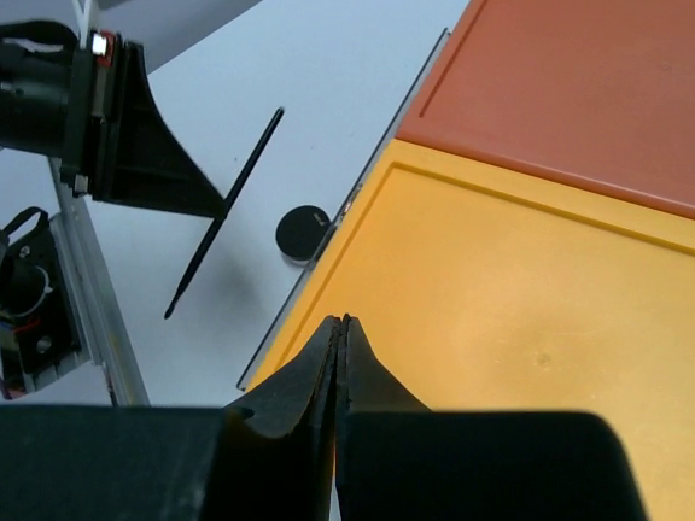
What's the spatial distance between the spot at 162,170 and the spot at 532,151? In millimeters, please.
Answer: 235 mm.
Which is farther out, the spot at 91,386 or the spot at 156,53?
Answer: The spot at 156,53.
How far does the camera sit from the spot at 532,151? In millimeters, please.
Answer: 232 mm.
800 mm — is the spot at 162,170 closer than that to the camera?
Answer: Yes.
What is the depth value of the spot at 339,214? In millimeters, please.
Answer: 536 mm.
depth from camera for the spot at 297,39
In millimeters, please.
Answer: 674 mm.
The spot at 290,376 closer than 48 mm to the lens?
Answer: No.
